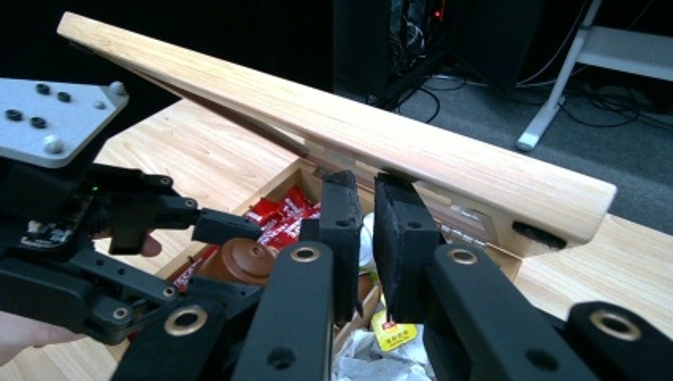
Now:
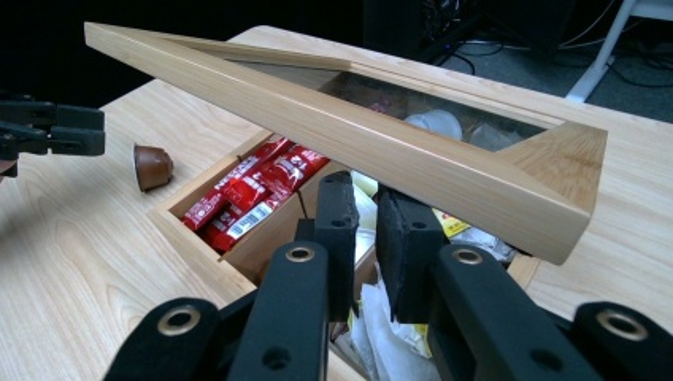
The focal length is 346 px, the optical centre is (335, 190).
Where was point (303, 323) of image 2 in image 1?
on the gripper
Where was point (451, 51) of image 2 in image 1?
[418, 85]
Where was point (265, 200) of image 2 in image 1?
hidden
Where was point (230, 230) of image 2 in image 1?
hidden
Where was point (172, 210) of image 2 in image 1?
hidden
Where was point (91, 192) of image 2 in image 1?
hidden
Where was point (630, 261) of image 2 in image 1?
hidden
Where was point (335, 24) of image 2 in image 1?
[305, 60]
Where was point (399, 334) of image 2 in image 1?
out of view
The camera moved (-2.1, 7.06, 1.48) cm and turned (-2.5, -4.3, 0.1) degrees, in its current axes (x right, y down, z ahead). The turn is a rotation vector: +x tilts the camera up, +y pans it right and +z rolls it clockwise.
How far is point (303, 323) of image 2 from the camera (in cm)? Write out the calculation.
Same point in image 1: it moves with the camera, so can't triangulate
Depth ~ 5.4 cm
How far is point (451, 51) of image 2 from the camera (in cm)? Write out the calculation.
Same point in image 1: (418, 85)
Lens distortion: small
Without the rotation = (418, 85) rotated by (2.5, 4.3, -0.1) degrees = (447, 66)
Disparity in y = 66 - 51 = 15 px
Pixels from centre = 66 - 190 = -124 px
Depth = (focal length * move down - pixels from centre * move ahead) / disparity = (346 * 7.06 - (-124) * 1.48) / 15 = (2442.76 - (-183.52)) / 15 = 2626.28 / 15 = 175.1 cm
